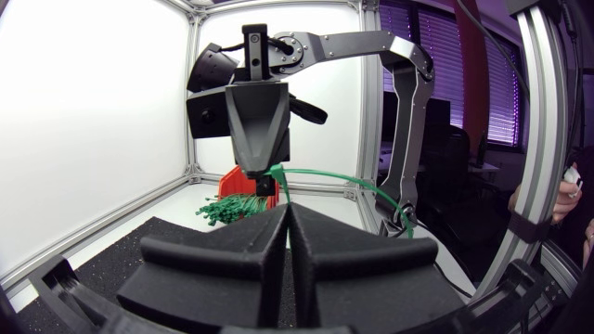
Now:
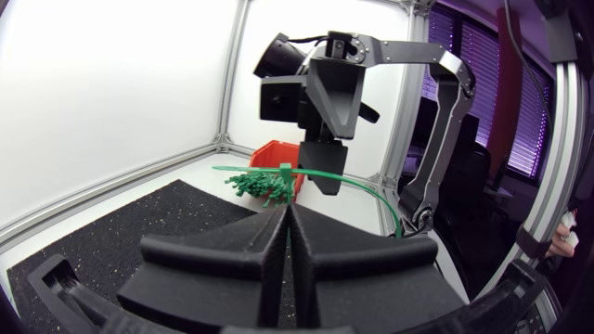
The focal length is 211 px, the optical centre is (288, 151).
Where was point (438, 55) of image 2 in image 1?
[387, 42]
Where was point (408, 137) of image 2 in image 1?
[378, 135]
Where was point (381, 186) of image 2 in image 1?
[360, 189]
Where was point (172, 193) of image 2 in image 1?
[148, 231]
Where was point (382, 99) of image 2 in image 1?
[345, 100]
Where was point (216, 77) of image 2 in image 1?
[177, 108]
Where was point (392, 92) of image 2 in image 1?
[353, 91]
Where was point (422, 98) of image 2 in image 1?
[385, 93]
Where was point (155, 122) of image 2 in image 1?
[122, 163]
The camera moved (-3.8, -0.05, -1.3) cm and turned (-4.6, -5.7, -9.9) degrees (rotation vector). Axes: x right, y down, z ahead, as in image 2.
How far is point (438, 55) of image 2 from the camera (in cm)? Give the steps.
Match in image 1: (387, 42)
Lens distortion: too large to triangulate
Depth: about 29.5 cm
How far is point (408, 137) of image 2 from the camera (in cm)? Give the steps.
Match in image 1: (378, 135)
Lens distortion: too large to triangulate
Depth: about 67.2 cm
